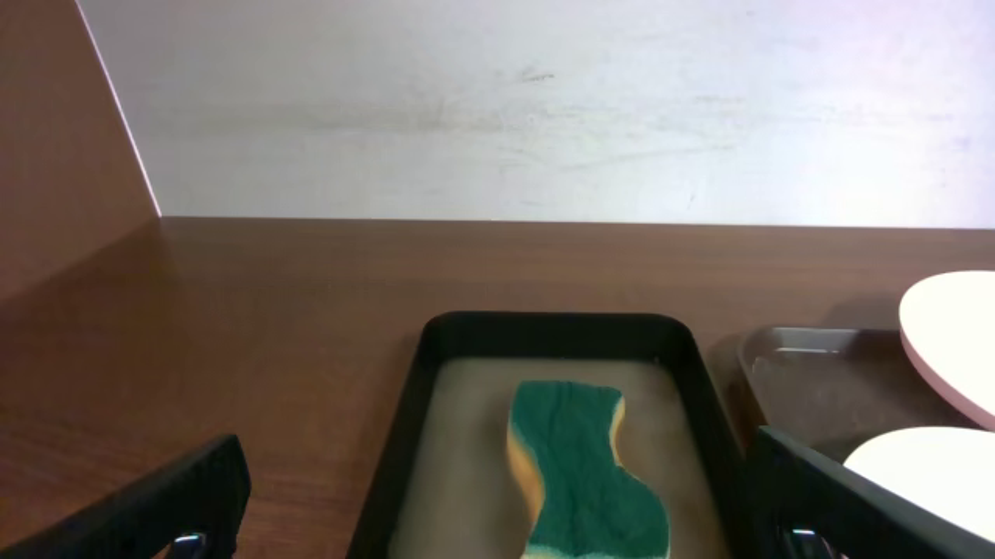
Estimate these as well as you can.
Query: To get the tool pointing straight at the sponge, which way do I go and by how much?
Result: Move the gripper 4.7 cm to the right and 13.2 cm down.
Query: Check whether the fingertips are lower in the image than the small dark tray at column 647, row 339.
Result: Yes.
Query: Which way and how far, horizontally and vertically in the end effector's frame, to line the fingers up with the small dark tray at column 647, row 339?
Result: To line the gripper up with the small dark tray at column 647, row 339 in its own frame, it should move 10.9 cm to the right and 13.0 cm down.
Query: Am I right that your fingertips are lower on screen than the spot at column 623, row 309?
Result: Yes.
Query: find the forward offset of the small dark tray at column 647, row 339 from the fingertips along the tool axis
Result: Roughly 24.5 cm ahead of the tips.
